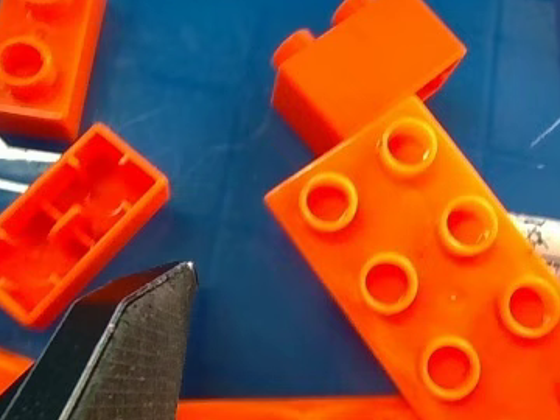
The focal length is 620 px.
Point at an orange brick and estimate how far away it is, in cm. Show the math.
Location: (490, 350)
Edge pixels: (379, 360), (529, 246)
Apparent span = sqrt((529 - 379)^2 + (360 - 246)^2) = 188 px
Real span: about 3.0 cm
Distance = focal length * real span / apparent span = 620 * 3.0 / 188 = 9.9 cm
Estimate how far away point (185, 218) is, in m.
0.116
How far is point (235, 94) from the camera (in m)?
0.123
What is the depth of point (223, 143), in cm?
12.0
